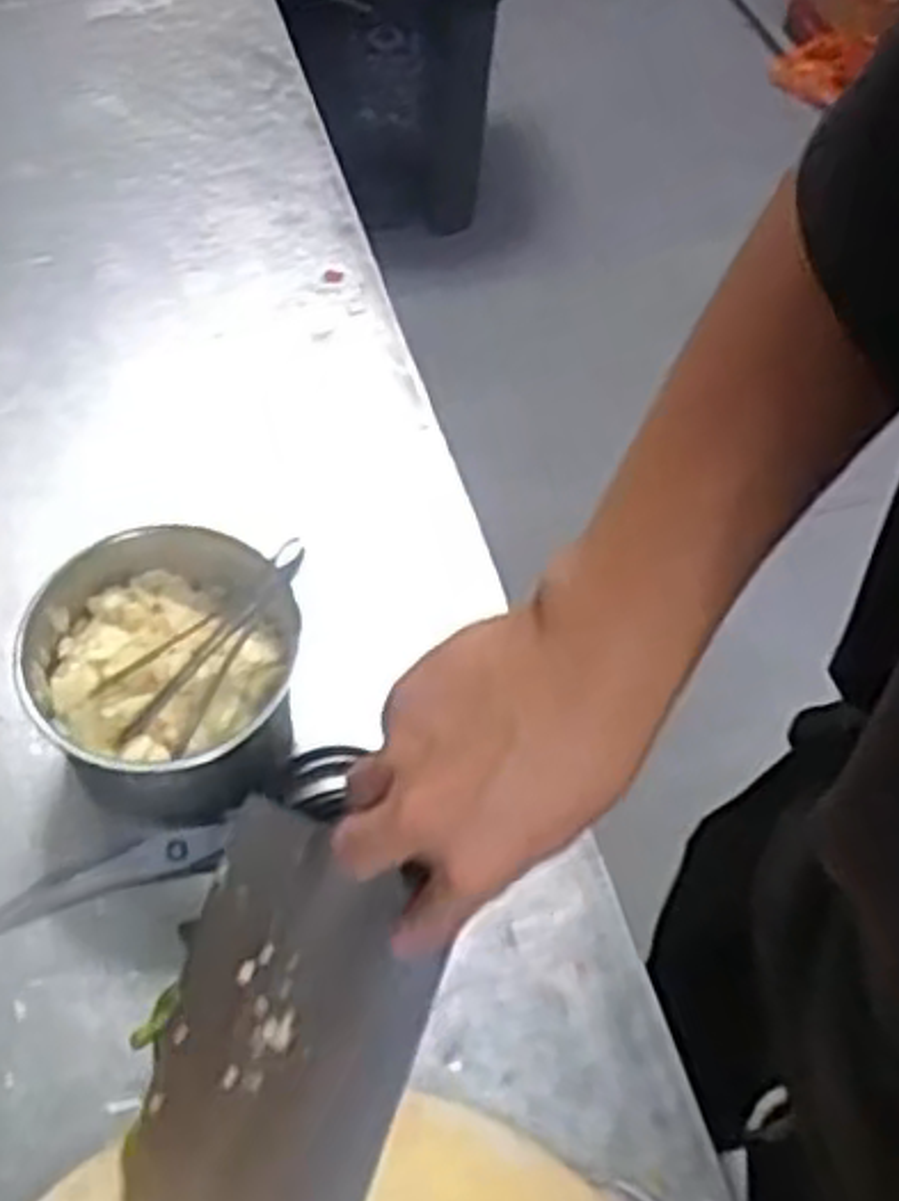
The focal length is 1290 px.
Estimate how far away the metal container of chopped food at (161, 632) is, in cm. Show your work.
Opposite edges: (157, 525), (157, 825)
Physical span ≈ 17.2 cm
Span in pixels = 825 - 525 = 300 px
Depth = focal length · physical span / span in pixels = 1290 · 17.2 / 300 = 74.0 cm
